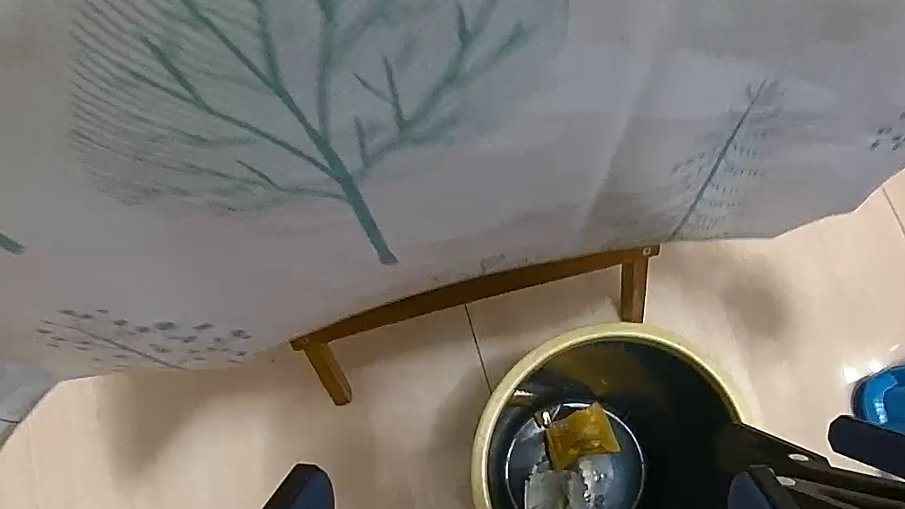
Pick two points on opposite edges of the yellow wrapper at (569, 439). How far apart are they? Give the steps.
True size ~ 8.3 cm
Endpoints: (546, 447), (611, 425)
Apparent size = sqrt((611 - 546)**2 + (447 - 425)**2) = 69 px
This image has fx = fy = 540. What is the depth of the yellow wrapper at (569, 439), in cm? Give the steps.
Depth = focal length * true size / apparent size = 540 * 8.3 / 69 = 65.0 cm
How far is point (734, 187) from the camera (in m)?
0.180
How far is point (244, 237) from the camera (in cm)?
12.0
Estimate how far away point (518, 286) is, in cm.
56.5
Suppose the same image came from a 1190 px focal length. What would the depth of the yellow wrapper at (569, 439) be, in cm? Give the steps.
Depth = focal length * true size / apparent size = 1190 * 8.3 / 69 = 143.1 cm
